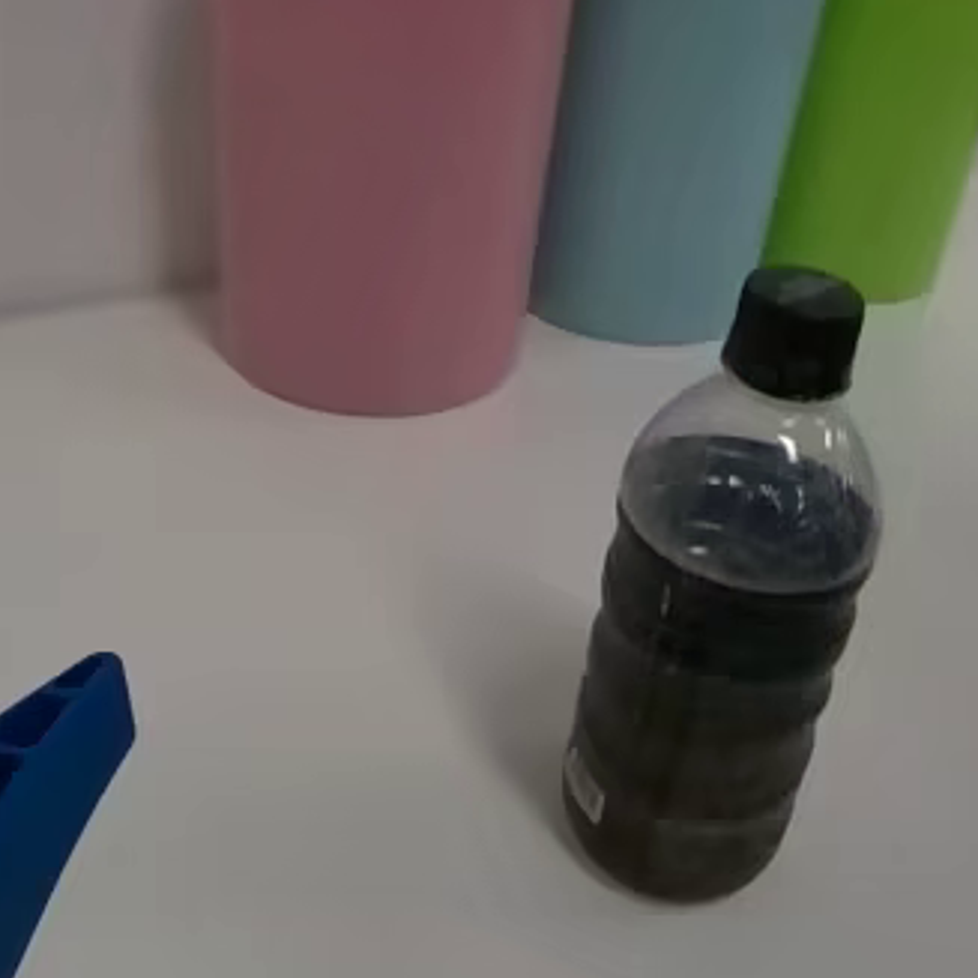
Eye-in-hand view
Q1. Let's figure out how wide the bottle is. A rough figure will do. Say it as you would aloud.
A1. sixty-five millimetres

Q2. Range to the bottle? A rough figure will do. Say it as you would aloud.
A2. two hundred eighty-five millimetres

